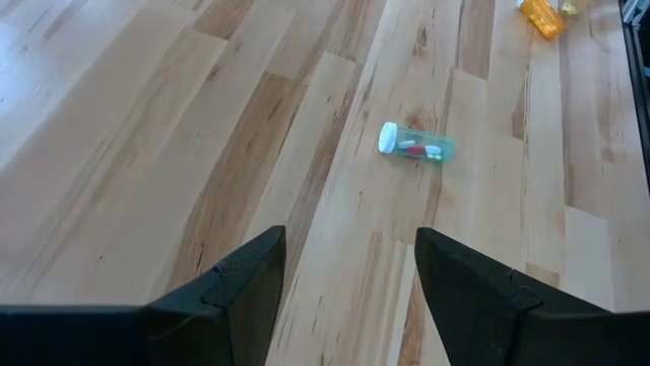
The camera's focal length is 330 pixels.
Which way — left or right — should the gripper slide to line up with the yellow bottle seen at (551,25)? right
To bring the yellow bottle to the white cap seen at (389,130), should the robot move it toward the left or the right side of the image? left
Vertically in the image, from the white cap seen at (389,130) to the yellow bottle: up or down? up
